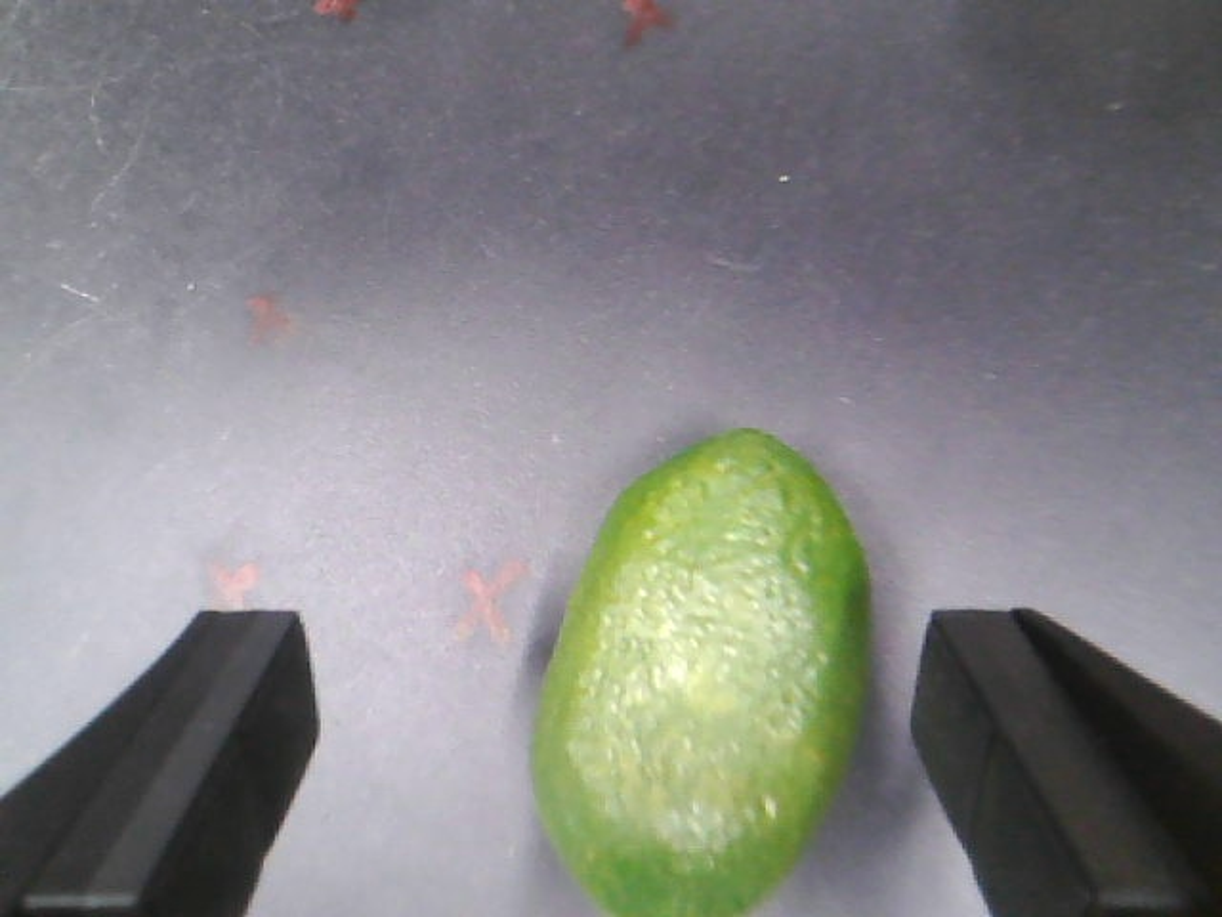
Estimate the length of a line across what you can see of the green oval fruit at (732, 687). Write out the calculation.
Actual span: about 5.4 cm
Edges: (560, 634), (856, 726)
Apparent span = sqrt((856 - 560)^2 + (726 - 634)^2) = 310 px
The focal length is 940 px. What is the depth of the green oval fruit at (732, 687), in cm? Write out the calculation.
Depth = focal length * actual span / apparent span = 940 * 5.4 / 310 = 16.4 cm
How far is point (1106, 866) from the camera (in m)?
0.078
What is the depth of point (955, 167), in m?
0.218
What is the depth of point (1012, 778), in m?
0.093
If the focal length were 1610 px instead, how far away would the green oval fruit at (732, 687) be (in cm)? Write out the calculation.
Depth = focal length * actual span / apparent span = 1610 * 5.4 / 310 = 28.0 cm
